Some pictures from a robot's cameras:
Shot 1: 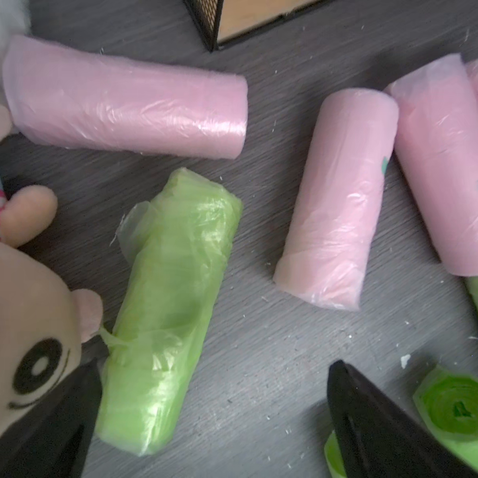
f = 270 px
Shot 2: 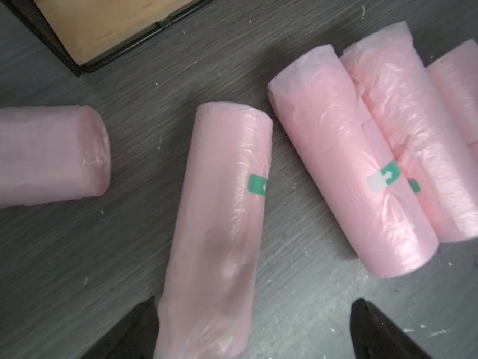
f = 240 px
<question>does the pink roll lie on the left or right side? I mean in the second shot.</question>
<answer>Right</answer>
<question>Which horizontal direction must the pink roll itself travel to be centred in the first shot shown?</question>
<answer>Right</answer>
